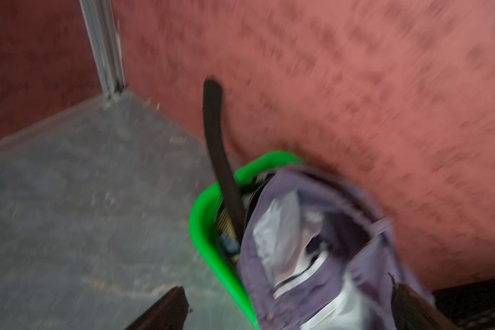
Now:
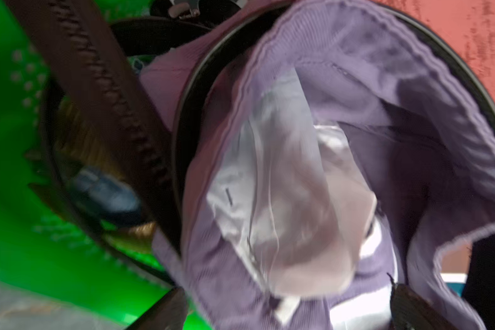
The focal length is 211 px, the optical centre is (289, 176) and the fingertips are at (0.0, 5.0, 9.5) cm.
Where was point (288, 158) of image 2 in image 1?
[285, 224]
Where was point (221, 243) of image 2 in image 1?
[256, 255]
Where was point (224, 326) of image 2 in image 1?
[250, 288]
